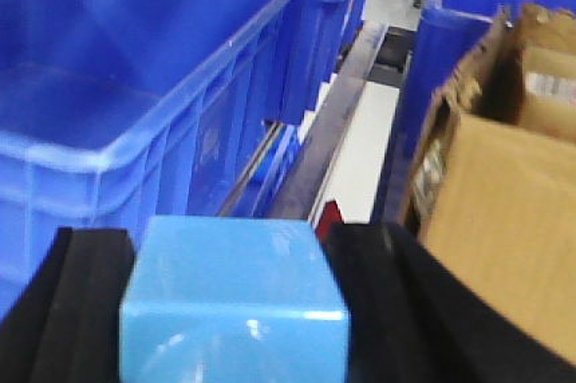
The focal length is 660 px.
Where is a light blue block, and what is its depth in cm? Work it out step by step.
Position in the image: (235, 297)
Edge pixels: (119, 326), (349, 326)
Size in the image = 349 - 119 = 230 px
Actual size ≈ 3.0 cm
Distance = focal length × actual size / size in the image = 660 × 3.0 / 230 = 8.6 cm
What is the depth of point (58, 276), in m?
0.099
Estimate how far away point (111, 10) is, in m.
0.750
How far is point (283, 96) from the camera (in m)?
0.751
